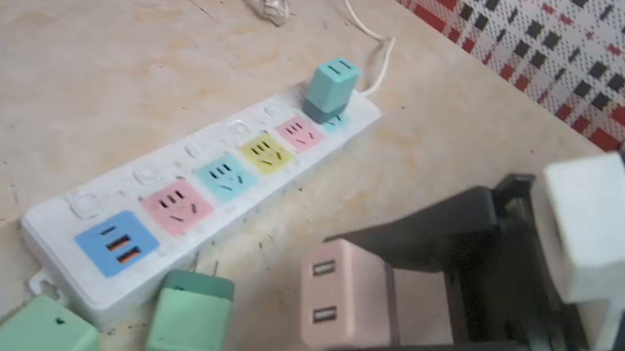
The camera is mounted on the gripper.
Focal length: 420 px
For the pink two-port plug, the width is 4 centimetres.
